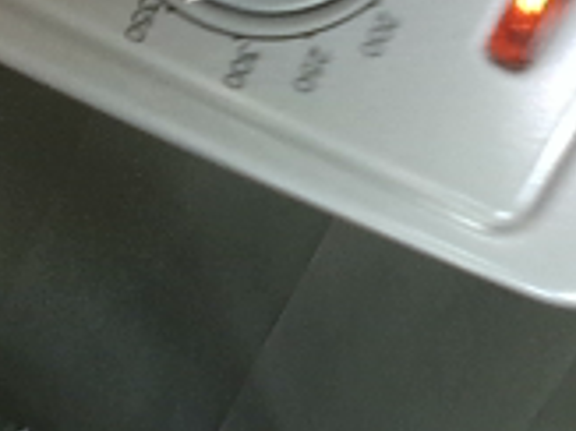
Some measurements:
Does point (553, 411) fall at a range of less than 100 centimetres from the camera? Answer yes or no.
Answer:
Yes.
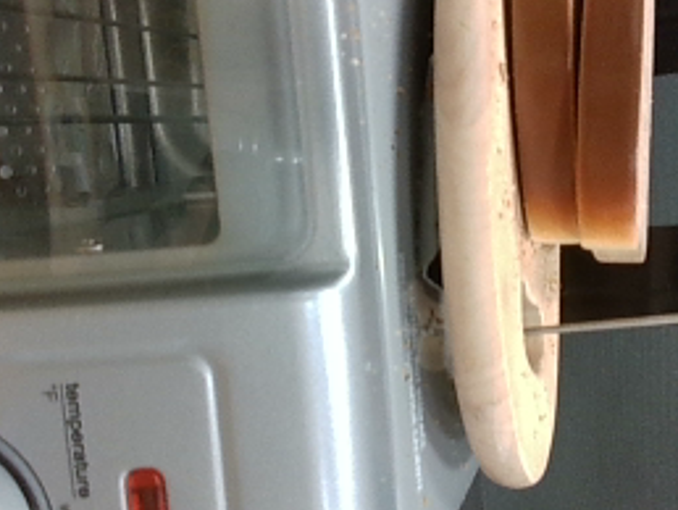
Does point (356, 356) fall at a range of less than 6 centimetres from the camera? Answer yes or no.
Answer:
No.
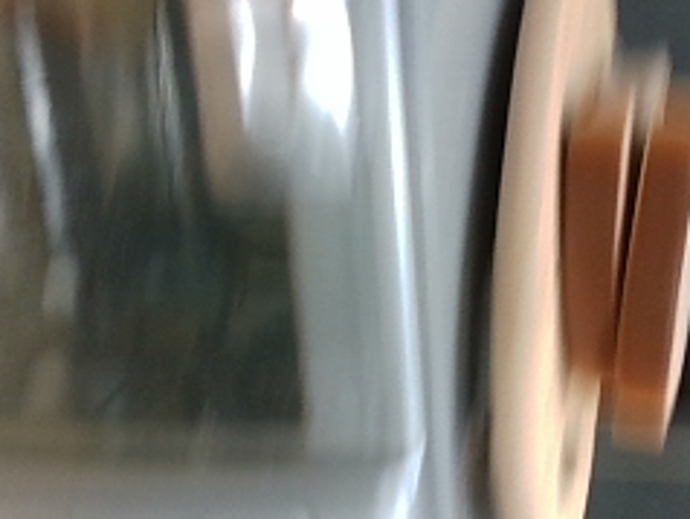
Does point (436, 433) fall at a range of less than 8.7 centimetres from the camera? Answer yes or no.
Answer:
No.
